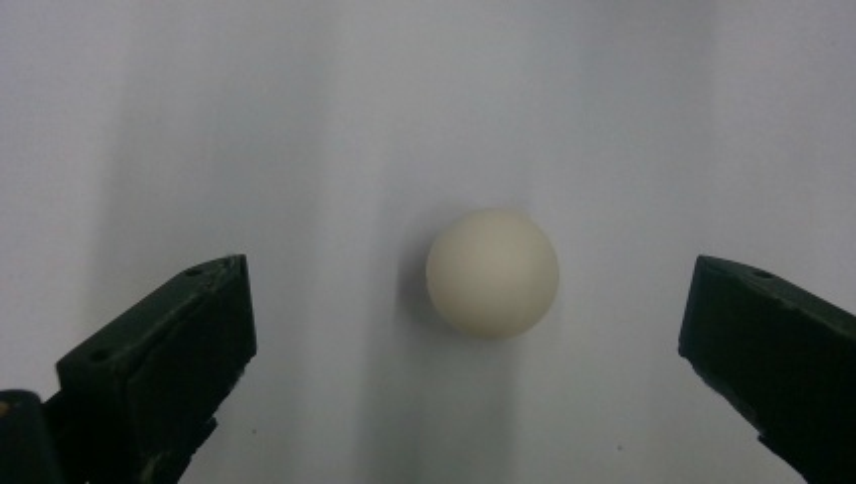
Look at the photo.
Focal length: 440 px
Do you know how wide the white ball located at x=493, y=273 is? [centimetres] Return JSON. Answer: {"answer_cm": 3.9}
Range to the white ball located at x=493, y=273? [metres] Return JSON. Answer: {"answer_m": 0.122}
